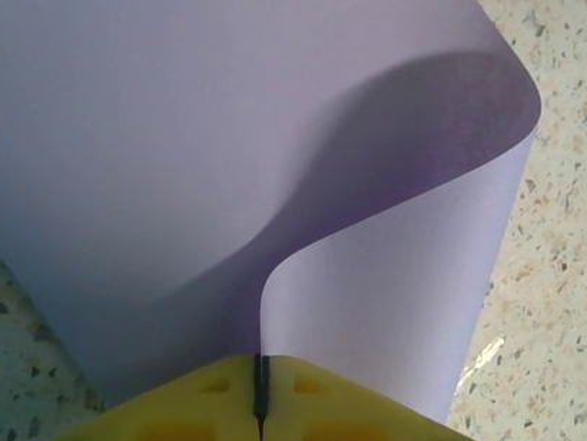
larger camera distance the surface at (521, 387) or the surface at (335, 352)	the surface at (521, 387)
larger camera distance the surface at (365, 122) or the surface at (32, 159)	the surface at (365, 122)
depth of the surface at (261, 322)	104 millimeters
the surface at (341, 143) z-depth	108 millimeters
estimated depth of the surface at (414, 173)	118 millimeters
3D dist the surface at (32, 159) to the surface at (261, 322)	49 millimeters
